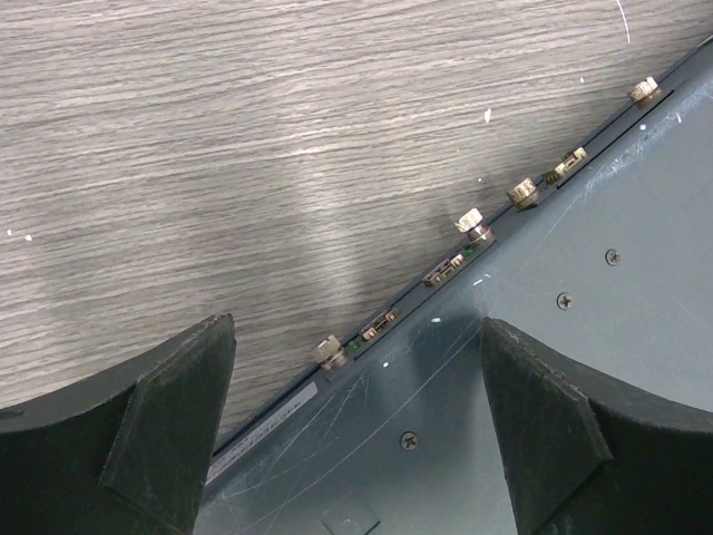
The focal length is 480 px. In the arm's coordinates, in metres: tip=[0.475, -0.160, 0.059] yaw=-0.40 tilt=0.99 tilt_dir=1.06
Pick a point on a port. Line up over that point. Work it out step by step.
Port: pixel (392, 312)
Where the gripper would land: (340, 326)
Error right in the picture ~ 0.014 m
Error up in the picture ~ 0.005 m
Picture right, in the arm's axes = (cos(yaw), sin(yaw)) = (cos(-0.40), sin(-0.40)) = (0.921, -0.389)
Picture up, in the arm's axes = (-sin(yaw), cos(yaw)) = (0.389, 0.921)
Move = error right * picture right + error up * picture up = 0.014 * (0.921, -0.389) + 0.005 * (0.389, 0.921) = (0.015, -0.001) m
Target = tip + move = (0.475, -0.160) + (0.015, -0.001) = (0.490, -0.161) m
Length of the move = sqrt(0.015**2 + (-0.001)**2) = 0.015 m
Lined up before the move (within 0.02 m)? 0.015 < 0.02, so yes
